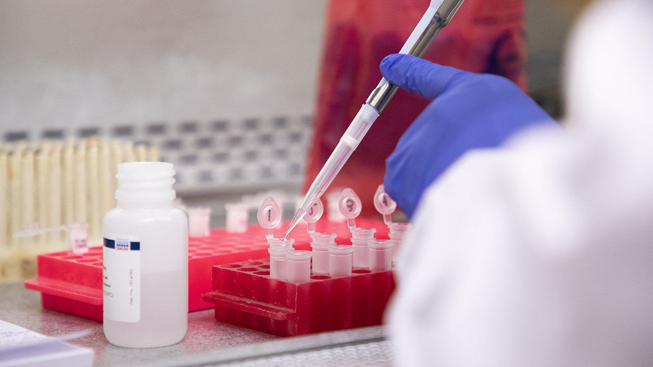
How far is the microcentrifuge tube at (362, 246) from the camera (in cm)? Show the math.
Edge pixels: (363, 227), (361, 268)
Physical size ≈ 2.1 cm
Size in pixels = √((363 - 361)² + (268 - 227)²) = 41 px
Focal length ≈ 2070 px
Depth = focal length · physical size / size in pixels = 2070 · 2.1 / 41 = 106.0 cm
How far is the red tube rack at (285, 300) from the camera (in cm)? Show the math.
Edge pixels: (200, 295), (383, 315)
Physical size ≈ 9.1 cm
Size in pixels = √((383 - 200)² + (315 - 295)²) = 184 px
Depth = focal length · physical size / size in pixels = 2070 · 9.1 / 184 = 102.4 cm
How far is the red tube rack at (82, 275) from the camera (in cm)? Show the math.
Edge pixels: (24, 286), (387, 234)
Physical size ≈ 18.7 cm
Size in pixels = √((387 - 24)² + (286 - 234)²) = 367 px
Depth = focal length · physical size / size in pixels = 2070 · 18.7 / 367 = 105.5 cm
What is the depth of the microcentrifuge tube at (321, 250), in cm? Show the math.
Edge pixels: (323, 232), (321, 273)
Physical size ≈ 2.0 cm
Size in pixels = √((323 - 321)² + (273 - 232)²) = 41 px
Depth = focal length · physical size / size in pixels = 2070 · 2.0 / 41 = 101.0 cm
